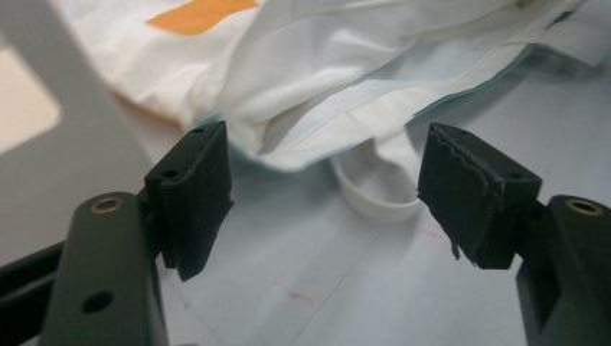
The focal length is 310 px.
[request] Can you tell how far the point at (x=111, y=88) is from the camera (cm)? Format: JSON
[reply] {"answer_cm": 20.7}
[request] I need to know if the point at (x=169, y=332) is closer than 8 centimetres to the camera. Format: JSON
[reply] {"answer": false}
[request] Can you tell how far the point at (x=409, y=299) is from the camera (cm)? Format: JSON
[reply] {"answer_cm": 15.6}
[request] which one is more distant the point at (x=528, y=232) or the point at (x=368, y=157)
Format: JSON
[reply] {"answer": "point at (x=368, y=157)"}
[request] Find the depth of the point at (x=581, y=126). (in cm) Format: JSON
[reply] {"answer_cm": 22.7}
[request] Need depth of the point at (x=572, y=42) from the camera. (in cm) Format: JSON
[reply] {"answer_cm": 25.3}
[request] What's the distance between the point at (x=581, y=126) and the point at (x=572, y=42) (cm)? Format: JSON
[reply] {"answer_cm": 7.8}
